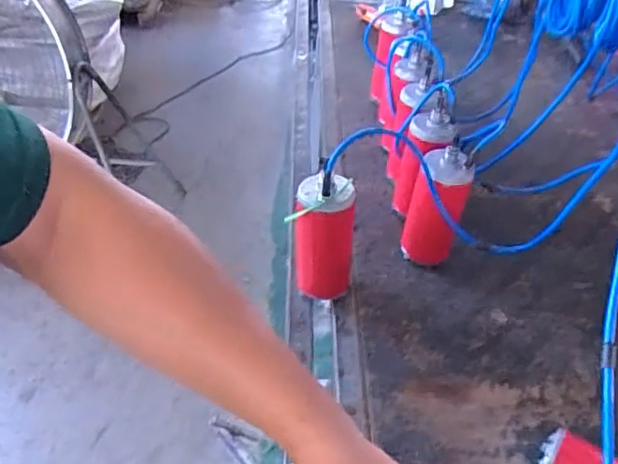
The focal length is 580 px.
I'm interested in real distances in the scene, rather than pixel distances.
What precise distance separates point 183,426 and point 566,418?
1066 mm

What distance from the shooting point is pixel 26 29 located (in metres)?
1.754

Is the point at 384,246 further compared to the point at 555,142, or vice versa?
the point at 555,142

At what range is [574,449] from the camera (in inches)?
23.89

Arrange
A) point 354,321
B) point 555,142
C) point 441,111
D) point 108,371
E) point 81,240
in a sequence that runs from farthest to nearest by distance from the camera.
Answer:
point 108,371, point 555,142, point 441,111, point 354,321, point 81,240

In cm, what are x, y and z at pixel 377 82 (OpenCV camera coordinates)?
(14.2, -31.0, 120.4)

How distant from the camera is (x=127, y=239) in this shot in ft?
1.249

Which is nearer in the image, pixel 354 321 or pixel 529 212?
pixel 354 321

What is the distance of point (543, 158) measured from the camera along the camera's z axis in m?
1.154

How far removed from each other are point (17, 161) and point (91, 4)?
7.223ft

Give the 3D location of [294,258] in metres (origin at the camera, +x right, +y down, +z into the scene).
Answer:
(-0.019, 0.036, 0.774)

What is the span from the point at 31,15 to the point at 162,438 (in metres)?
1.271

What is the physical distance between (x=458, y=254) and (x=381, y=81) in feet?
1.545

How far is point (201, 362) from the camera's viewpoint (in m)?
0.382

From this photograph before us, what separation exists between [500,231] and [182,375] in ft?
2.238

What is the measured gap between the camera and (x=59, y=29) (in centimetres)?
164.9

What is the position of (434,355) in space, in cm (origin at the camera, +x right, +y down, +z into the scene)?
(16.7, 16.5, 76.6)

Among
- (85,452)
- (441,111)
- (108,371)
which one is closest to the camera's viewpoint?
(441,111)

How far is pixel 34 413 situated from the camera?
57.64 inches

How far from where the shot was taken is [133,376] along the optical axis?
162.4 centimetres

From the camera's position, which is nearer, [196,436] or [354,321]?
[354,321]

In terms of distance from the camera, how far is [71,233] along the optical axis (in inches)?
14.58

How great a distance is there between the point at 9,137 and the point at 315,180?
17.84 inches
